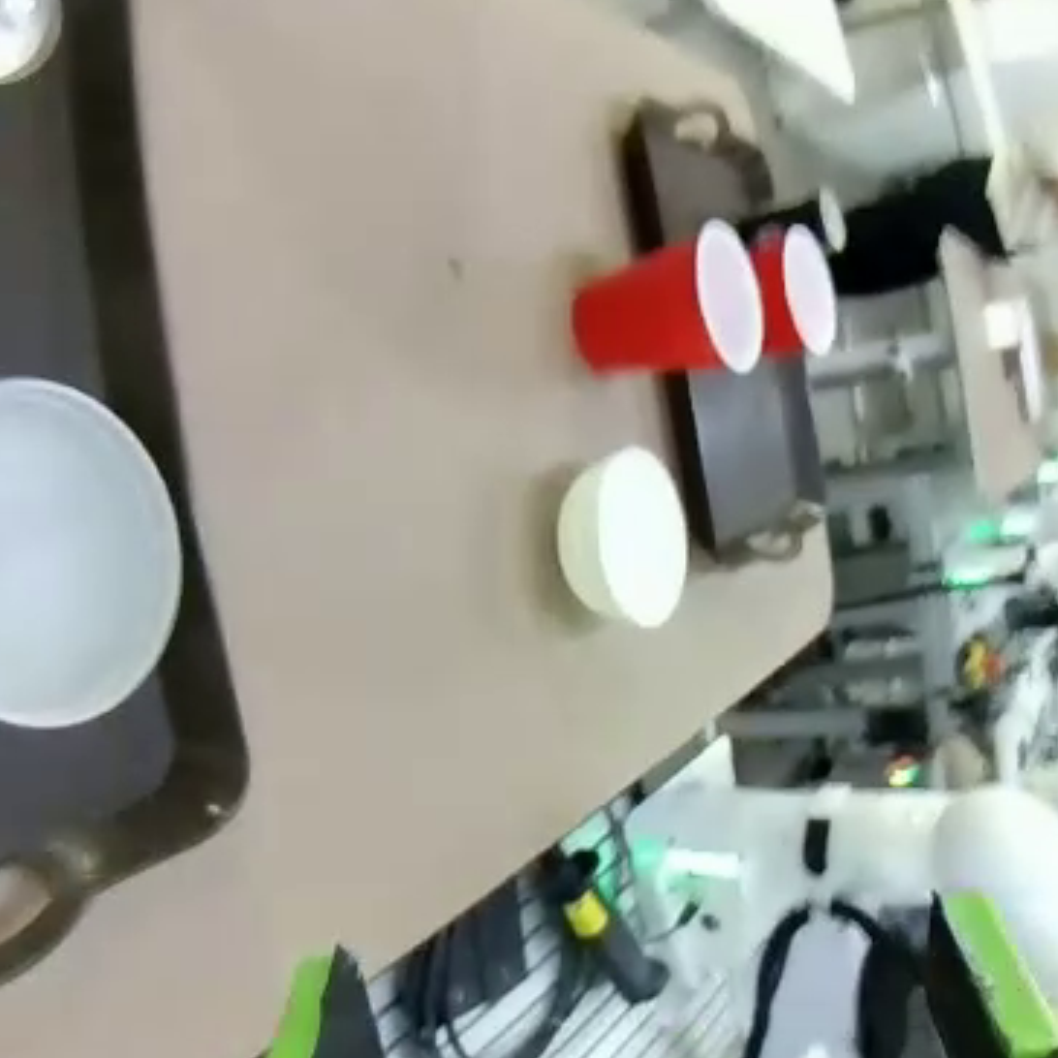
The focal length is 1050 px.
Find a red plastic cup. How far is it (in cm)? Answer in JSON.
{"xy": [678, 309], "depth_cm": 69.1}
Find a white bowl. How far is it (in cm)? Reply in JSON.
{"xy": [27, 542], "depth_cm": 35.2}
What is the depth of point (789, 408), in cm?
105.2
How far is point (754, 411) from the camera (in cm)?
96.6
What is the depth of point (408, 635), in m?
0.57
